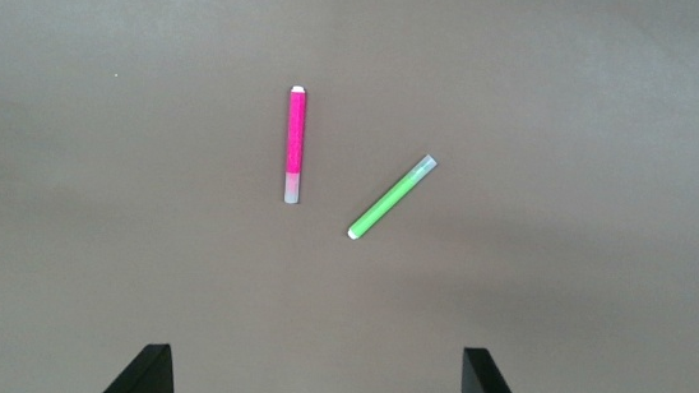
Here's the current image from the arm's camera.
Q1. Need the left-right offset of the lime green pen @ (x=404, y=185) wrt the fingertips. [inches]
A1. With respect to the gripper tips, the lateral displacement of the lime green pen @ (x=404, y=185) is 2.8 in right.

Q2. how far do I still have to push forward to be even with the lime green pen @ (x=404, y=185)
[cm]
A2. The approach depth from the fingertips to the lime green pen @ (x=404, y=185) is about 40.6 cm.

